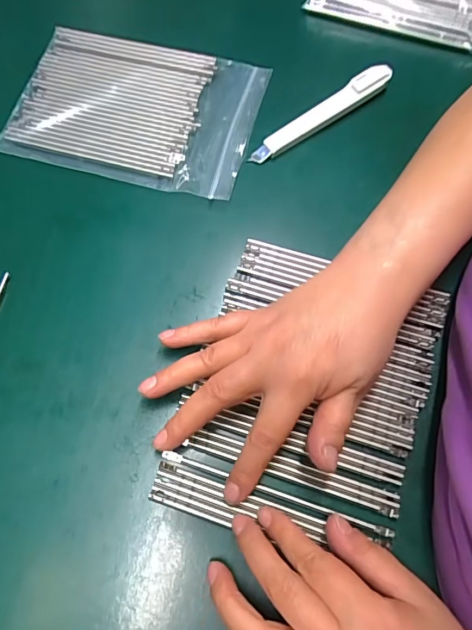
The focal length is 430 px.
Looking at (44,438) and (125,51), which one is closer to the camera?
(44,438)

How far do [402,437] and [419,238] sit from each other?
119 millimetres

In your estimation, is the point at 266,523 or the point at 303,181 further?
the point at 303,181

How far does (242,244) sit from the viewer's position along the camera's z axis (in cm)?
33.6

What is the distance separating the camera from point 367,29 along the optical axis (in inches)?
17.81

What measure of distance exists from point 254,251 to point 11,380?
7.67 inches

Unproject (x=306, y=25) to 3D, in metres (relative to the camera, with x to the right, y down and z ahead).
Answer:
(0.059, -0.261, 0.458)

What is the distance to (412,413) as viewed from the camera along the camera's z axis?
0.937 ft

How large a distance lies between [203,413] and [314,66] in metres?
0.39

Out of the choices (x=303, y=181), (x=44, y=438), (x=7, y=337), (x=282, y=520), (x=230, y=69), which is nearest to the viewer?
(x=282, y=520)

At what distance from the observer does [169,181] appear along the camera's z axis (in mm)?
357

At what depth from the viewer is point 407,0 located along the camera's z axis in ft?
1.46

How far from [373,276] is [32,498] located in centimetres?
24.3

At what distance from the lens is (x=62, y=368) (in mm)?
282

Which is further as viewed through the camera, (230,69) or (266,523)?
(230,69)

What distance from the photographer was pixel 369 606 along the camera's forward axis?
191 mm

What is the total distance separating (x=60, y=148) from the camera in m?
0.36

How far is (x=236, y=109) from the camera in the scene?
38.0 centimetres

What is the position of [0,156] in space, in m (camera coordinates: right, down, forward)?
(-0.195, -0.126, 0.356)

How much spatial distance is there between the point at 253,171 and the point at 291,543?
0.27 m

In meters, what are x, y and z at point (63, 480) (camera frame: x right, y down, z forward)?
(-0.111, 0.106, 0.252)

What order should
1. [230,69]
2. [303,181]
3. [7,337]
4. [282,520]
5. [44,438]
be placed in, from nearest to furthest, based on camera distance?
[282,520] < [44,438] < [7,337] < [303,181] < [230,69]

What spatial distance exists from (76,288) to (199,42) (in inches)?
16.32
